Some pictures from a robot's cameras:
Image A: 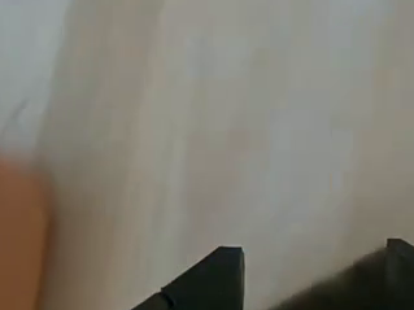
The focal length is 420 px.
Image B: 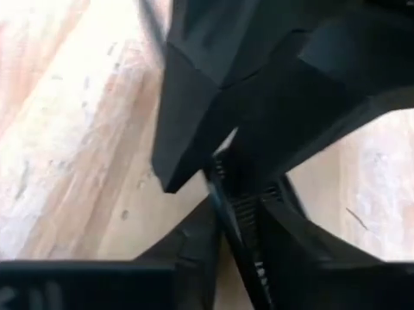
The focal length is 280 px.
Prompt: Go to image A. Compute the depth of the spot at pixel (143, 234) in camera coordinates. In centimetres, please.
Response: 17.6 centimeters.

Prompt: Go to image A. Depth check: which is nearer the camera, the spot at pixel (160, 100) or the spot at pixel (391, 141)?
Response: The spot at pixel (391, 141).

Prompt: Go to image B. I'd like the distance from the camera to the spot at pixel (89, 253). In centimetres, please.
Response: 8.7 centimeters.

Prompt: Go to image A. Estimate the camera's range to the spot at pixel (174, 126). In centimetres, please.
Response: 18.0 centimeters.

